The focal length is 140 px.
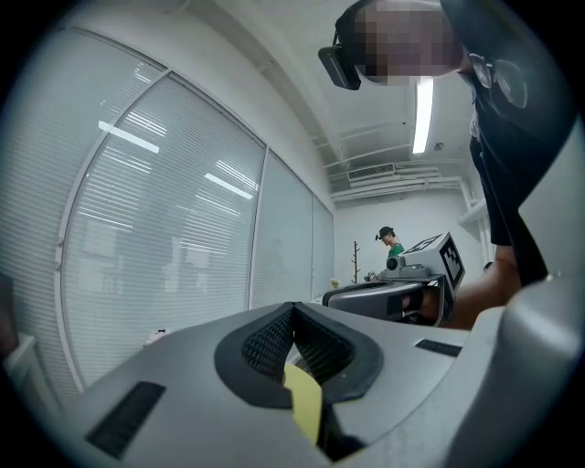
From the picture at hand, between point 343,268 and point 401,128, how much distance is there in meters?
2.833

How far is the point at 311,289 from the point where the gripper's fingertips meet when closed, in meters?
1.830

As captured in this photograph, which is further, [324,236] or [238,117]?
[324,236]

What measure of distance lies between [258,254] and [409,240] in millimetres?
2814

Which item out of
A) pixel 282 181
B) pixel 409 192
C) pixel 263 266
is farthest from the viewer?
pixel 409 192

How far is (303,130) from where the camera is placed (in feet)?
6.926

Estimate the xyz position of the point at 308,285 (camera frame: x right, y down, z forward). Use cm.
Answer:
(20.3, 65.8, 173.5)

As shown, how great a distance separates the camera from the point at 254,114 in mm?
1124

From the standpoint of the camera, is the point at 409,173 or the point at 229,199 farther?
the point at 409,173

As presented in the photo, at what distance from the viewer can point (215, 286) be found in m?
0.761

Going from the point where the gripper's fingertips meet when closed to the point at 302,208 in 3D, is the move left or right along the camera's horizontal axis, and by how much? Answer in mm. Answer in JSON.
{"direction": "right", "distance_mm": 111}

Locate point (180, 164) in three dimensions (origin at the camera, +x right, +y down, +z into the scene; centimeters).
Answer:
(-64.4, -41.0, 60.8)

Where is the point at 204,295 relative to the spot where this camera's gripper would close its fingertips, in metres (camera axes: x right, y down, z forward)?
(-0.529, 0.302, 0.582)

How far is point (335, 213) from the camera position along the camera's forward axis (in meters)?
3.116

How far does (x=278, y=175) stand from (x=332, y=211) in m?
1.837

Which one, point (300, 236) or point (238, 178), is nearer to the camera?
point (238, 178)

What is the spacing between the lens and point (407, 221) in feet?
7.667

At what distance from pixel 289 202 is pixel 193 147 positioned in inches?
41.69

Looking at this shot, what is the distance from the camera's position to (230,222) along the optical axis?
0.904m

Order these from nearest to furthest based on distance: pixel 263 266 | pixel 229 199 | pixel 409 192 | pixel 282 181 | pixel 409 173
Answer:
1. pixel 229 199
2. pixel 263 266
3. pixel 282 181
4. pixel 409 173
5. pixel 409 192

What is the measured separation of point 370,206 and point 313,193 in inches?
60.15

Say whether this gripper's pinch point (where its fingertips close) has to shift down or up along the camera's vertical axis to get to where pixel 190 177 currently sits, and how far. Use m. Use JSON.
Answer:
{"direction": "up", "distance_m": 0.394}

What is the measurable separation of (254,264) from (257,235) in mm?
235

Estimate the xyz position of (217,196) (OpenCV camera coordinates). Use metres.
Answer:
(-0.498, -0.260, 0.822)

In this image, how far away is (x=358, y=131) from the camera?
192.0 cm

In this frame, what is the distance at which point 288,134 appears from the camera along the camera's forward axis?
1.663 metres

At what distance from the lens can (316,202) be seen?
7.316 feet
